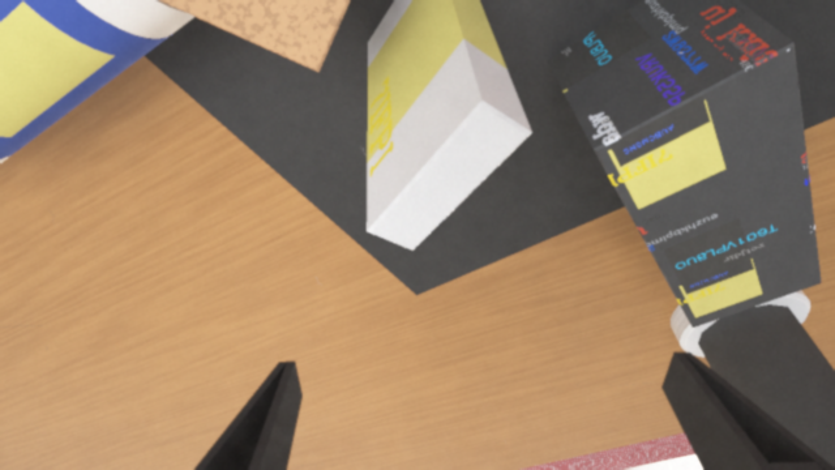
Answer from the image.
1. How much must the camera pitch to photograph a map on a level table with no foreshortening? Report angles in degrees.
47°
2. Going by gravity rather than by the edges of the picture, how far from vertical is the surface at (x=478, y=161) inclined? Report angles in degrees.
90°
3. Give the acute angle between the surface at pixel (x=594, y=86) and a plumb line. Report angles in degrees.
0°
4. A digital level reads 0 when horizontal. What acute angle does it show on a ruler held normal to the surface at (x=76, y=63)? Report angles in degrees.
56°
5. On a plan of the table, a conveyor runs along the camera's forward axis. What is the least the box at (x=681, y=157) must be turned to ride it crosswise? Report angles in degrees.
54°
